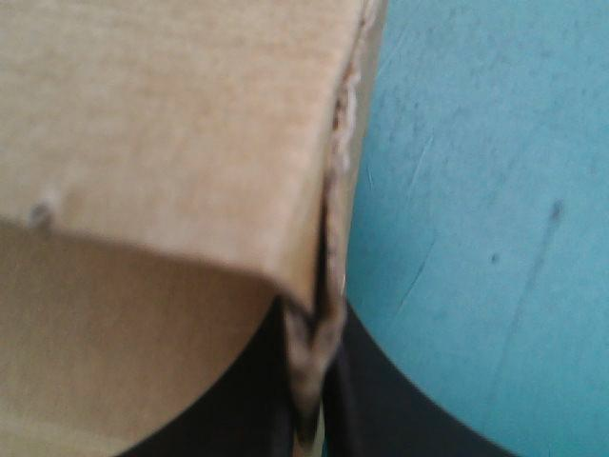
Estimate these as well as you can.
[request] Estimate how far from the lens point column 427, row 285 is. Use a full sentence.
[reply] The estimated depth of point column 427, row 285 from the camera is 9.6 inches.
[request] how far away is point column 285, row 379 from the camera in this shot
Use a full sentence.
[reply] The range from the camera to point column 285, row 379 is 3.2 inches.
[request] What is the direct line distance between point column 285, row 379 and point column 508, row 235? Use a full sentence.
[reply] A straight line from point column 285, row 379 to point column 508, row 235 would be 7.4 inches long.
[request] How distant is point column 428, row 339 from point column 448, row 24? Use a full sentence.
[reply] The direct distance between point column 448, row 24 and point column 428, row 339 works out to 6.2 inches.
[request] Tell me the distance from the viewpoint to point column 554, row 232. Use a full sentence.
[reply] The range from the camera to point column 554, row 232 is 9.3 inches.
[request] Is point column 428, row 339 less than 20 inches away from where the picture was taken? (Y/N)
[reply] Y
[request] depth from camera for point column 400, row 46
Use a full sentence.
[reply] In this image, the depth of point column 400, row 46 is roughly 9.3 inches.
